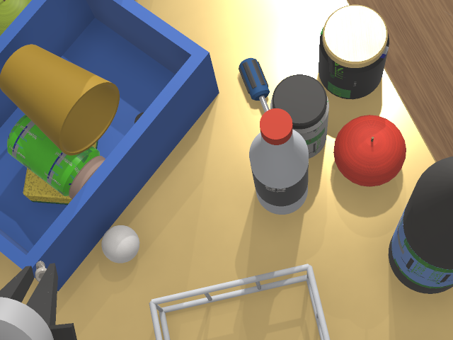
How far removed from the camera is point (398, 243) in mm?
908

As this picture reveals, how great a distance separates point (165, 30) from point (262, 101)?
0.153 m

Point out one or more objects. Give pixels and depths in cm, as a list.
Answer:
- bolt (39, 270): 78.3 cm
- bottle (279, 163): 87.1 cm

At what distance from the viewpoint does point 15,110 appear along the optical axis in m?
1.089

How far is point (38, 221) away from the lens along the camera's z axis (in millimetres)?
1048

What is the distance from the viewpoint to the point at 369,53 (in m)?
0.962

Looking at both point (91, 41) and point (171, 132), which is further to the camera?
point (91, 41)

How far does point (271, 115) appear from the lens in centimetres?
81.9

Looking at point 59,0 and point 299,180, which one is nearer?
point 299,180

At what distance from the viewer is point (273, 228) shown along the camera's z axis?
1025 millimetres

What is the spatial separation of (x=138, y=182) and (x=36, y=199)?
0.398ft

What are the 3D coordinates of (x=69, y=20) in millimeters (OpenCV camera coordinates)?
(-187, -178, 1067)

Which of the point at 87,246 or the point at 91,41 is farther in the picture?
the point at 91,41

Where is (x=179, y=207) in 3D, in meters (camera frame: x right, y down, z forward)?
(-0.055, 0.043, 1.042)

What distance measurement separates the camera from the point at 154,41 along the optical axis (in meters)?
1.019

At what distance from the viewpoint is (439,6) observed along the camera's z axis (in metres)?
1.874

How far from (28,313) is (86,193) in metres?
0.287

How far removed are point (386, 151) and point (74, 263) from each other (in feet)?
1.212
